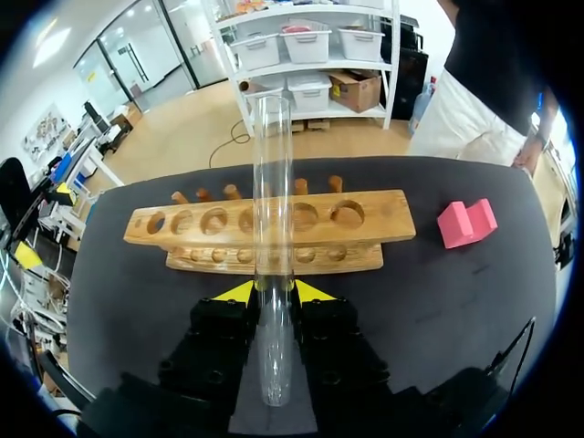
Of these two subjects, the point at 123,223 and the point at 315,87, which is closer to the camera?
the point at 123,223

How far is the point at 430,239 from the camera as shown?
0.172 m

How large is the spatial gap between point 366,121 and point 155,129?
269.2 cm

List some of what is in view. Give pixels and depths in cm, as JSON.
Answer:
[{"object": "test tube", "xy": [272, 182], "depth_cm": 9.8}]

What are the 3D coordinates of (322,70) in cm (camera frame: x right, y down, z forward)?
(32.5, -109.5, 116.7)

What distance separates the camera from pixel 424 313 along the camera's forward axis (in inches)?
5.31

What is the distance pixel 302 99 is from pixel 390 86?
0.672 metres

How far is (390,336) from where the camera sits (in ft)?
0.440

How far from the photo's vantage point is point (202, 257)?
0.194m

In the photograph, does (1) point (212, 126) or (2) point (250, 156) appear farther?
(1) point (212, 126)

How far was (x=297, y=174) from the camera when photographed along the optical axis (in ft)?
0.824

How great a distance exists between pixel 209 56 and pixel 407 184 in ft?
11.445

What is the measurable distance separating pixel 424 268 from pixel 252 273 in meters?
0.185

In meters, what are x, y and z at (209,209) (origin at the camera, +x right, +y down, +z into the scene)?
(-0.053, -0.002, 0.138)

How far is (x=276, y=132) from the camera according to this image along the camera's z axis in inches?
4.02

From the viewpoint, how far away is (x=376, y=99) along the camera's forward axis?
1.197 m

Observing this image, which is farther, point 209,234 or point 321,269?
point 321,269

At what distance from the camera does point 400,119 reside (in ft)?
4.466
